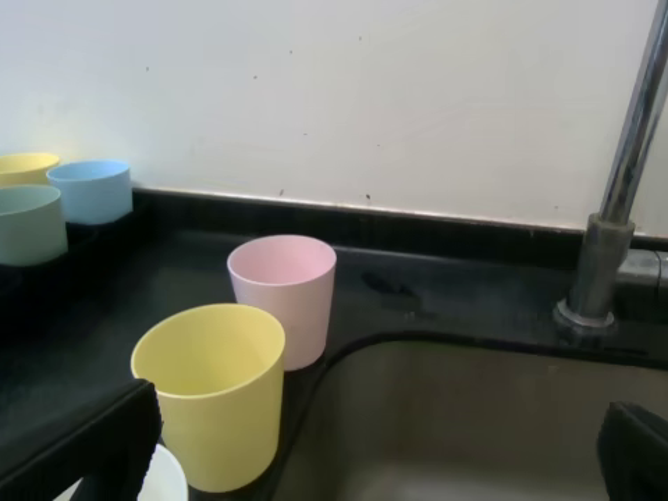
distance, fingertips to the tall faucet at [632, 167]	0.338 meters.
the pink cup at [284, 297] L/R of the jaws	Left.
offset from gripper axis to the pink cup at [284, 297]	Left: 0.067 meters, down: 0.092 meters.
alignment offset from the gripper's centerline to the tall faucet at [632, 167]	Right: 0.192 meters, down: 0.031 meters.
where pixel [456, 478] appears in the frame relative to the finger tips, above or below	Below.
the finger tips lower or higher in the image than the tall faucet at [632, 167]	Lower.
